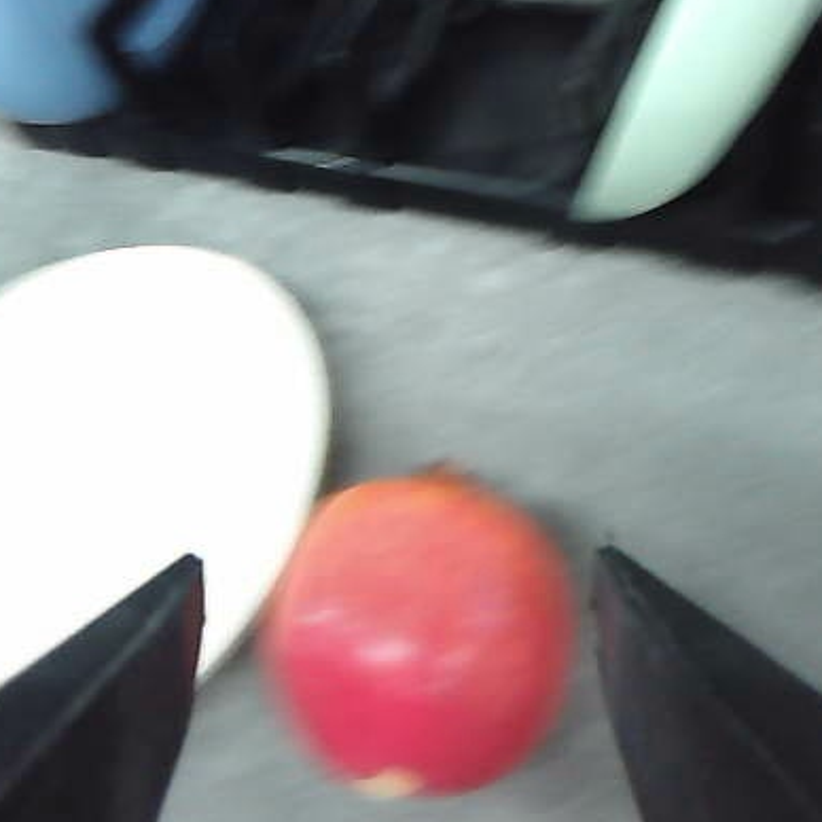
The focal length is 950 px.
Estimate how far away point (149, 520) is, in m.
0.342
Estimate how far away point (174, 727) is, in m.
0.112
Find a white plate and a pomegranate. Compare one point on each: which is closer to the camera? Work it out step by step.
White plate: pixel (115, 418), depth ≈ 37.4 cm
Pomegranate: pixel (422, 611), depth ≈ 21.9 cm
Comparison: 21.9 < 37.4
Answer: pomegranate
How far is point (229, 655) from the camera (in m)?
0.306
